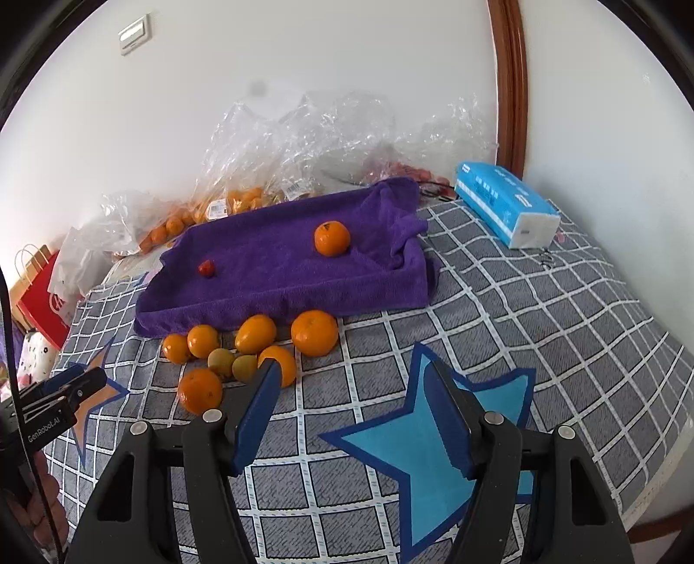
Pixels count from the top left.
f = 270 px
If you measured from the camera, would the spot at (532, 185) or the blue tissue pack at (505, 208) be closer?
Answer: blue tissue pack at (505, 208)
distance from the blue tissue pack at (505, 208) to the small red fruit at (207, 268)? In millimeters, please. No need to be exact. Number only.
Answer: 384
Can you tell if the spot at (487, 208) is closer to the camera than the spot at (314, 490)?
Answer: No
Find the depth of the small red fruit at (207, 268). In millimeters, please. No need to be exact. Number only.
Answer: 313
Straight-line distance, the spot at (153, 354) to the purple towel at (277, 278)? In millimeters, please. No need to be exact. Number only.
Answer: 179
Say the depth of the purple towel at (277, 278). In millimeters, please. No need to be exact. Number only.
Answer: 302
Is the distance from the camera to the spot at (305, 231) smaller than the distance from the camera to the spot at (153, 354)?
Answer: No
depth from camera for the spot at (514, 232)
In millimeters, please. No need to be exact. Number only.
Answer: 270
